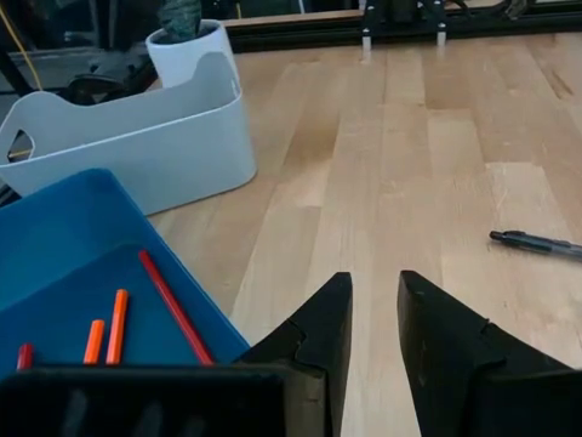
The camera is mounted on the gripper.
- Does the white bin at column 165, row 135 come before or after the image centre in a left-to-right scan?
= before
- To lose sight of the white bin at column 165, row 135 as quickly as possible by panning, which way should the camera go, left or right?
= right
